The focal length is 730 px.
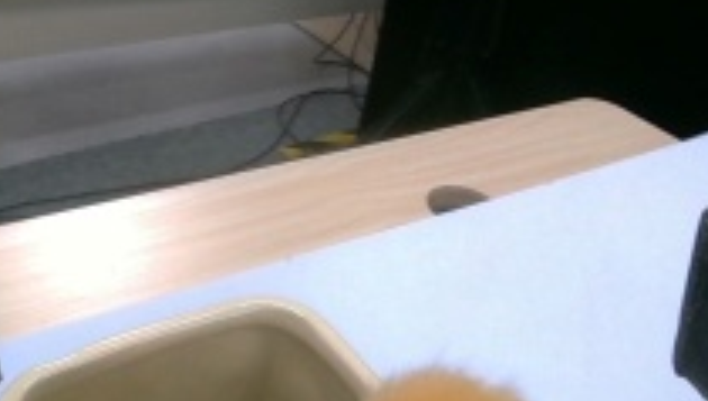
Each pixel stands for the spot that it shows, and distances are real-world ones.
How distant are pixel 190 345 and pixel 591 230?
1.075ft

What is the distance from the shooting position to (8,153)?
151.3 cm

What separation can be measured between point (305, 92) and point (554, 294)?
170.6cm

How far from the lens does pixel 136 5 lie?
146.6 centimetres

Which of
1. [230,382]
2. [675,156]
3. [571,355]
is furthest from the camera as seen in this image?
[675,156]

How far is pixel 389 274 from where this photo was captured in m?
0.375

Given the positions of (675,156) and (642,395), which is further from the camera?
(675,156)

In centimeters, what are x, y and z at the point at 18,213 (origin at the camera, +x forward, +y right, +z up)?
(138.6, -66.8, -2.7)

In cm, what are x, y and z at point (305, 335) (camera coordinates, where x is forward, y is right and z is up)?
(17.9, -1.2, -3.3)

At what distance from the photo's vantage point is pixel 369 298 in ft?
1.172

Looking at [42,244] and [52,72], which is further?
[52,72]

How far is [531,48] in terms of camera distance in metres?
1.434

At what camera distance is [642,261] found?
0.435 m

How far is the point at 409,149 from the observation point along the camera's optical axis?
1.730 feet

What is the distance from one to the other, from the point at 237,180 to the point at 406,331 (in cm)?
16.2

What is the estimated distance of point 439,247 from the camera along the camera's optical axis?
404mm

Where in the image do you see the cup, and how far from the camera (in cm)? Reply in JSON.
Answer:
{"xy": [220, 379], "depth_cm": 18.6}

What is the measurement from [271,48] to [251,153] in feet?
1.398
